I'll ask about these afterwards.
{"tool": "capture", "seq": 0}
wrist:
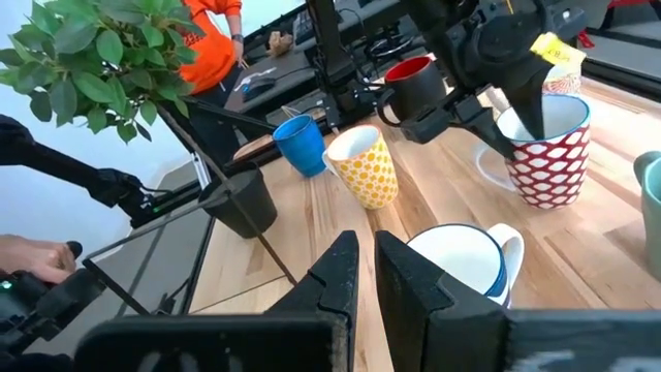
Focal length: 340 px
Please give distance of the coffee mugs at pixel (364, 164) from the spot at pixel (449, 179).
A straight line from the coffee mugs at pixel (364, 164) to the spot at pixel (449, 179) would be 13.7 centimetres long.
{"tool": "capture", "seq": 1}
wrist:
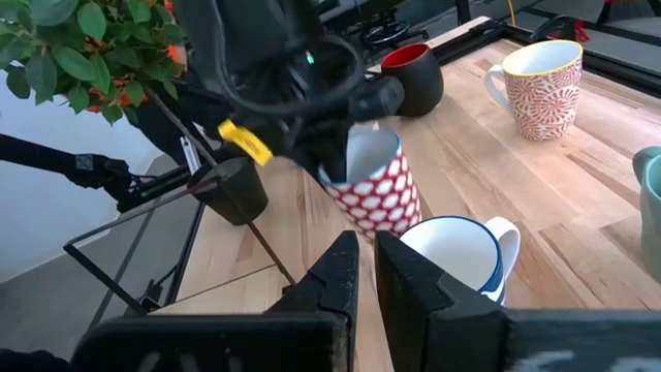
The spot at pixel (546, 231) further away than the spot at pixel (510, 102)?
No
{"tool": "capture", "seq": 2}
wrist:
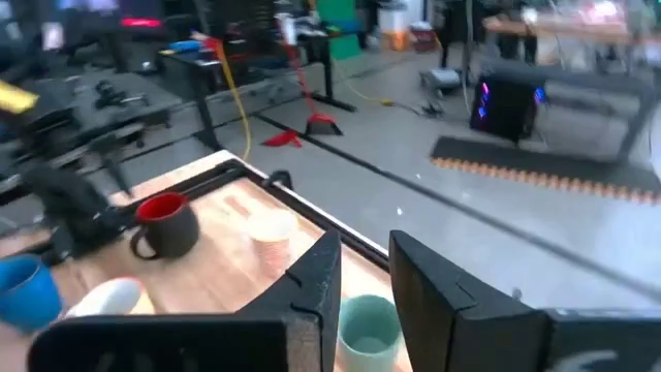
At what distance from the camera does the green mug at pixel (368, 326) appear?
As far as I can tell, the green mug at pixel (368, 326) is 49.1 centimetres from the camera.
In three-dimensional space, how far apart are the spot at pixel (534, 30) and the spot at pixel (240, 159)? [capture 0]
The vector from the spot at pixel (534, 30) to the spot at pixel (240, 159) has a length of 72.0 centimetres.
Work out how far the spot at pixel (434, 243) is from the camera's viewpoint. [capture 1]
Looking through the camera, the spot at pixel (434, 243) is about 27.5 centimetres away.
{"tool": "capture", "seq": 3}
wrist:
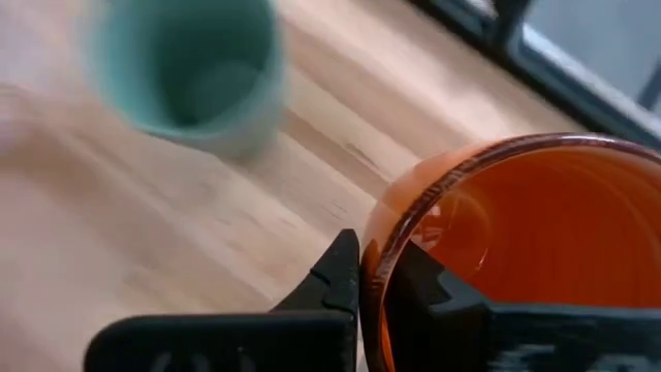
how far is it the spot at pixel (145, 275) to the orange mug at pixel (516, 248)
The 3D distance between the spot at pixel (145, 275) and the orange mug at pixel (516, 248) comes to 23.0 centimetres.
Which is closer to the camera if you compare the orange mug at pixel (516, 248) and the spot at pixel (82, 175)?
Measured from the camera, the closer of the orange mug at pixel (516, 248) and the spot at pixel (82, 175) is the orange mug at pixel (516, 248).
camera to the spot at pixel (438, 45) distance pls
The spot at pixel (438, 45) has a depth from the camera of 26.3 centimetres.
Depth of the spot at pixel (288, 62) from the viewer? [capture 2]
From where the picture was taken, the spot at pixel (288, 62) is about 361.3 centimetres away.
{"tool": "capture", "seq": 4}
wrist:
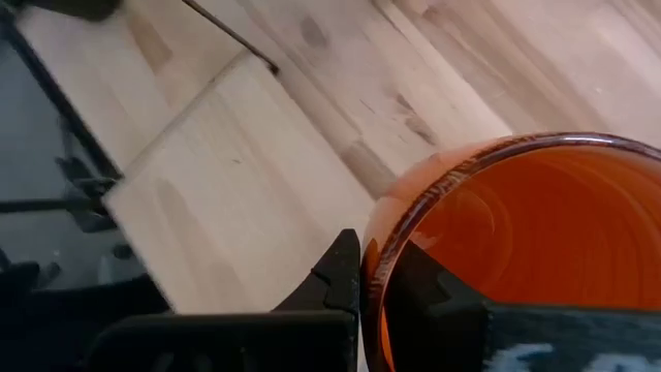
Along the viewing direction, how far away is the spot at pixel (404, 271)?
From where the picture was taken, the spot at pixel (404, 271) is about 7.6 centimetres away.
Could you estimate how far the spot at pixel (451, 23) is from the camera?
The camera sees the spot at pixel (451, 23) at a depth of 26.9 centimetres.
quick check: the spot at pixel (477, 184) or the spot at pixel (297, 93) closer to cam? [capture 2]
When the spot at pixel (477, 184) and the spot at pixel (297, 93) are compared by distance to the camera, the closer is the spot at pixel (477, 184).
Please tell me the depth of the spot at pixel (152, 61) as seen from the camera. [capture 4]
The spot at pixel (152, 61) lies at roughly 34.5 centimetres from the camera.
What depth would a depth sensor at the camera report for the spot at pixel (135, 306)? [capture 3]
The distance between the lens and the spot at pixel (135, 306) is 22.9 centimetres.
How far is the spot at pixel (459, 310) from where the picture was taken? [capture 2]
The picture puts the spot at pixel (459, 310) at a depth of 6.1 centimetres.
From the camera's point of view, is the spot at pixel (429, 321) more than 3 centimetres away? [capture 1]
Yes
